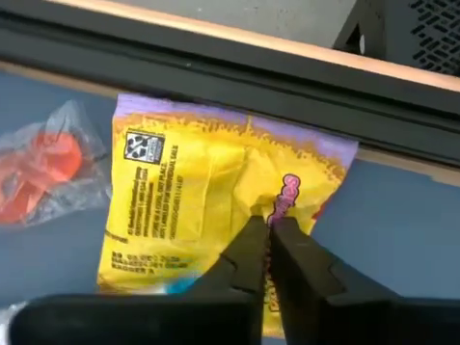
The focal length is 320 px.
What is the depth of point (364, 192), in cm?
10.2
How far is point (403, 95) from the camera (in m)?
0.090
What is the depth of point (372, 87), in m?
0.090
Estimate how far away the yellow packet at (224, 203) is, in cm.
10.4
